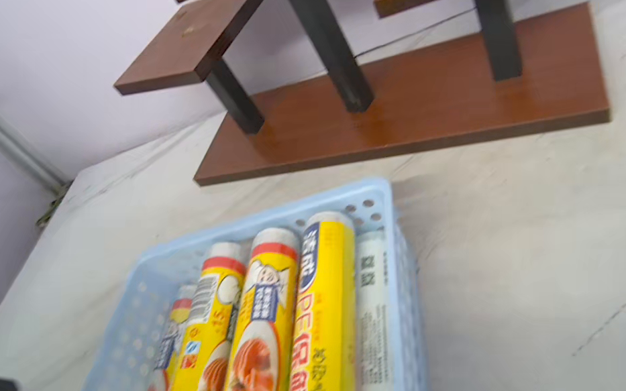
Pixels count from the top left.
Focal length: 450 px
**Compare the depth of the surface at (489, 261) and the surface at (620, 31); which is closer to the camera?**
the surface at (489, 261)

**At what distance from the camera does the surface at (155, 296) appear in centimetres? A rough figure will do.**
43 centimetres

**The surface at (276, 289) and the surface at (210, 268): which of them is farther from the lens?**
the surface at (210, 268)

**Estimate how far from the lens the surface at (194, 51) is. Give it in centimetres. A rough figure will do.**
46 centimetres

